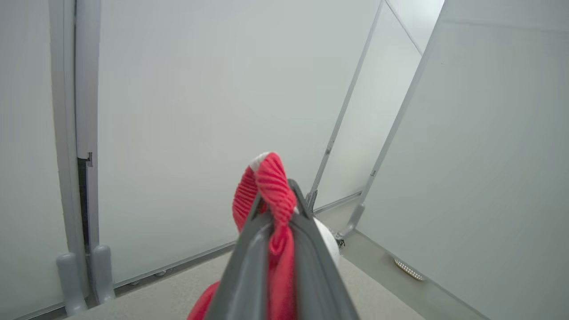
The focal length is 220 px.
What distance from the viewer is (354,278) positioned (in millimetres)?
527

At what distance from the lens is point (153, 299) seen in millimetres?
335
